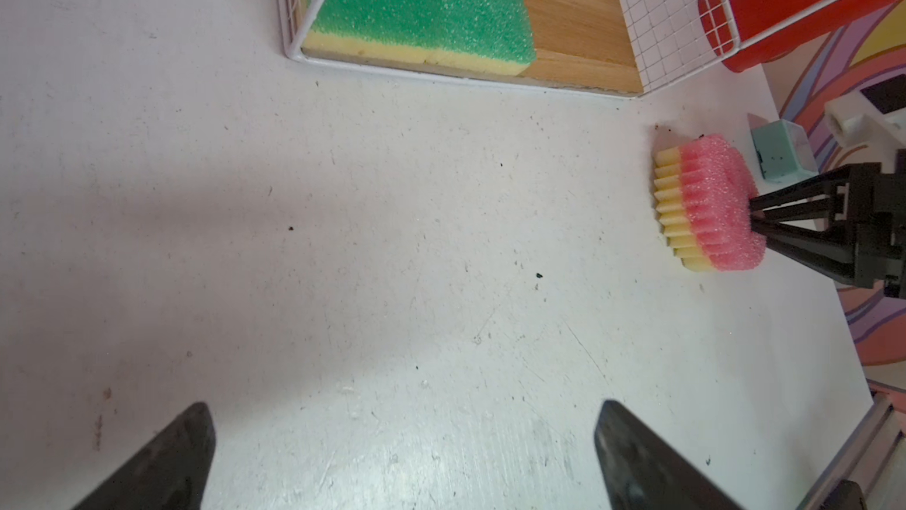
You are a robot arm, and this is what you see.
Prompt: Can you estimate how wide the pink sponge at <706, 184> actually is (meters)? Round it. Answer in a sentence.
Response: The width of the pink sponge at <706, 184> is 0.08 meters.

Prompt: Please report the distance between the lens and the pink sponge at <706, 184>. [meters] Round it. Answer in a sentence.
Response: In this image, the depth of the pink sponge at <706, 184> is roughly 0.30 meters.

